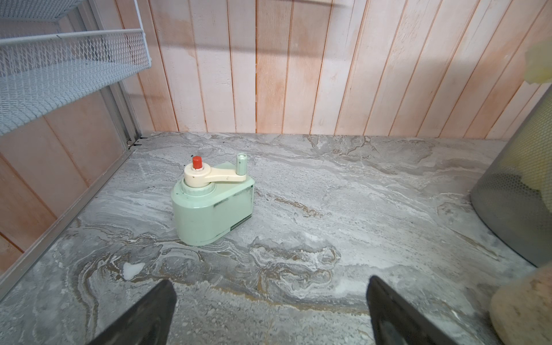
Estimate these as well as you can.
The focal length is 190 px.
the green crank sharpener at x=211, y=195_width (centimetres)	8.6
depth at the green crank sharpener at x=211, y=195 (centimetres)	19.2
